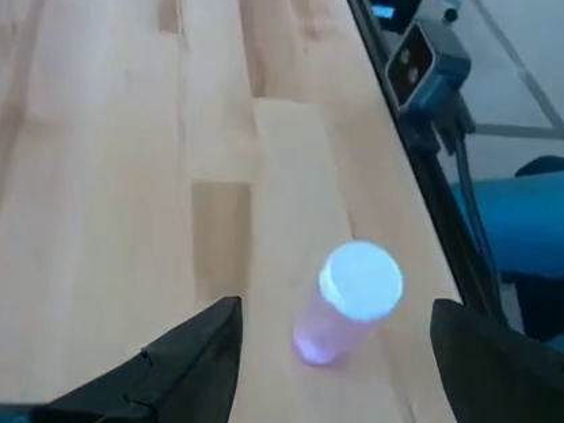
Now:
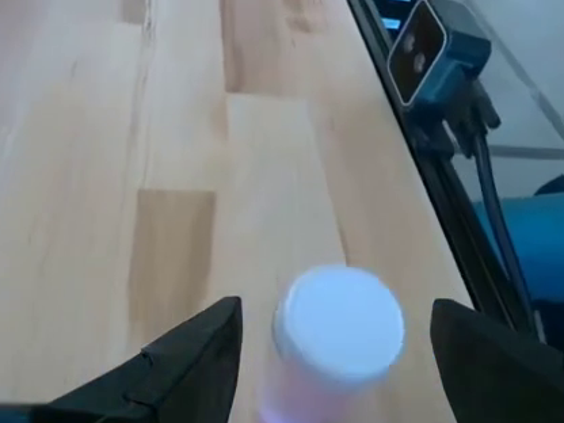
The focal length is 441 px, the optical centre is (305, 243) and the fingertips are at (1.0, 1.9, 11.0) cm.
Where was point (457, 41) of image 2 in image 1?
[444, 60]
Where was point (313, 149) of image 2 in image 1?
[326, 147]
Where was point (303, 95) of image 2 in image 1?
[315, 99]
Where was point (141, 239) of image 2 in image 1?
[198, 222]
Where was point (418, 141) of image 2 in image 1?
[410, 139]
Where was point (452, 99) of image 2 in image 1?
[438, 108]
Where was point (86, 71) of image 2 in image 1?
[136, 78]
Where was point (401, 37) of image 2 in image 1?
[398, 51]
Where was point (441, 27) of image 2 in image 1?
[430, 49]
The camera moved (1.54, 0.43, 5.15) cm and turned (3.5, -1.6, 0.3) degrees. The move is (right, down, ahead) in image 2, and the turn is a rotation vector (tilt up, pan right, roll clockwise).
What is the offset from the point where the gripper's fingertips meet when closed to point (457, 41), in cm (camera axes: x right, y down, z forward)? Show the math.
Same point in image 1: (444, 60)
Lens distortion: small
Without the rotation = (444, 60) rotated by (-3.5, 1.6, -0.3) degrees = (453, 89)
Disparity in y = 89 - 41 = 48 px
Pixels from centre = 89 - 243 = -154 px
Depth = (focal length * move down - pixels from centre * move ahead) / disparity = (441 * 0.43 - (-154) * 5.15) / 48 = (189.63 - (-793.1)) / 48 = 982.73 / 48 = 20.5 cm
Right of the camera ≈ 7.2 cm
Down from the camera ≈ -9.5 cm
Offset = (right, down, depth) - fingertips = (7.2, -9.5, 20.5) - (1.0, 1.9, 11.0) = (6.2, -11.4, 9.5) cm
Between the fingers? no
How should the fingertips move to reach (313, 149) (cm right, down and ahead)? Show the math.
Same point in image 1: (326, 147)
Lens distortion: small
Without the rotation = (326, 147) rotated by (-3.5, 1.6, -0.3) degrees = (338, 175)
Disparity in y = 175 - 149 = 26 px
Pixels from centre = 175 - 243 = -68 px
Depth = (focal length * move down - pixels from centre * move ahead) / disparity = (441 * 0.43 - (-68) * 5.15) / 26 = (189.63 - (-350.2)) / 26 = 539.83 / 26 = 20.8 cm
Right of the camera = (x - centre x) * depth / focal length = (313 - 305) * 20.8 / 441 = 0.4 cm
Down from the camera = (y - centre y) * depth / focal length = (149 - 243) * 20.8 / 441 = -4.4 cm
Offset = (right, down, depth) - fingertips = (0.4, -4.4, 20.8) - (1.0, 1.9, 11.0) = (-0.6, -6.3, 9.8) cm
Between the fingers? no
